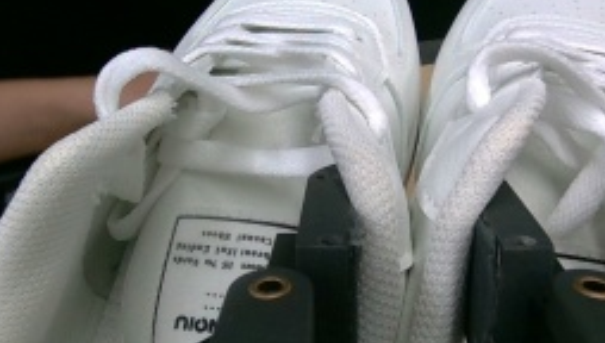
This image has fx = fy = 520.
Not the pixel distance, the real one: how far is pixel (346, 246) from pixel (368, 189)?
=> Straight line: 0.017 meters.
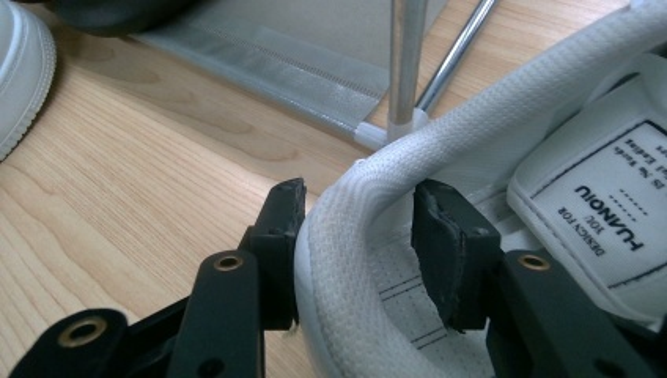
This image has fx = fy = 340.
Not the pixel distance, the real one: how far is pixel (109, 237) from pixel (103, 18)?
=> Straight line: 0.139 meters.
